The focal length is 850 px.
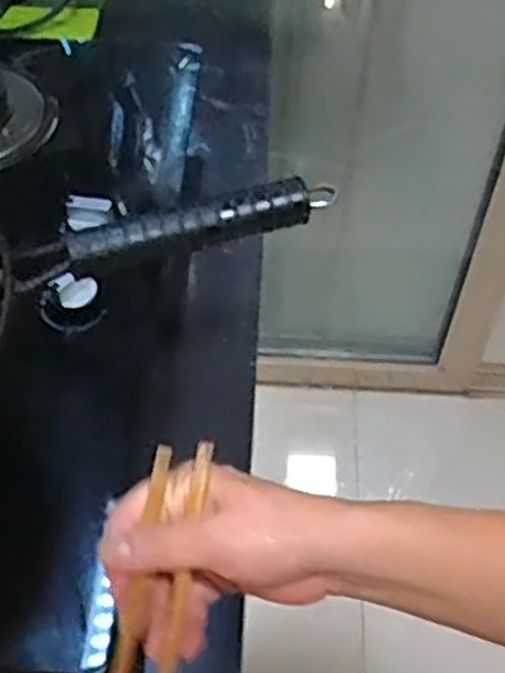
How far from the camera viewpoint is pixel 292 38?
4.725 ft

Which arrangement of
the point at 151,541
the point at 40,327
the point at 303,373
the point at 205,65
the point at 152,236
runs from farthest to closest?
the point at 303,373 → the point at 205,65 → the point at 40,327 → the point at 152,236 → the point at 151,541

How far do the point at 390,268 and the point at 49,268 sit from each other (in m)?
1.290

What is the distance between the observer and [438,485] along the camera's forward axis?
73.04 inches

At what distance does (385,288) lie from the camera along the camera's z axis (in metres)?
1.741

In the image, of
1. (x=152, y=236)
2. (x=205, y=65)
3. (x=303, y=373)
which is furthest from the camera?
(x=303, y=373)

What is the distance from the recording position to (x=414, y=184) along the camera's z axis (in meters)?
1.672

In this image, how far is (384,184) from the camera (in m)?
1.674

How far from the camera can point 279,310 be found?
1650mm

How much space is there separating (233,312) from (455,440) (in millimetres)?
1100

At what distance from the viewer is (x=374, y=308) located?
1725 mm

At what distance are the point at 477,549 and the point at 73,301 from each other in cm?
40.3

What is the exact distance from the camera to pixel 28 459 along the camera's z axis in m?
0.715

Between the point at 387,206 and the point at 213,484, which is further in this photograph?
the point at 387,206

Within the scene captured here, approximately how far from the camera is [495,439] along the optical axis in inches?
68.94

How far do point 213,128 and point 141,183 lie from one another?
13.6 cm

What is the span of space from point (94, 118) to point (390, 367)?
2.444ft

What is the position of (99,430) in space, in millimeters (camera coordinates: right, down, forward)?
(-132, 82, 727)

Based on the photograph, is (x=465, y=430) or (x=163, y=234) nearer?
(x=163, y=234)

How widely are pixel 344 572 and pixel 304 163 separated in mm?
1353

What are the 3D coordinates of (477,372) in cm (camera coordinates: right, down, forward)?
(43.5, 7.0, 165.1)

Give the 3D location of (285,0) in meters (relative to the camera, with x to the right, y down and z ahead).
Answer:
(0.050, -0.517, 1.354)
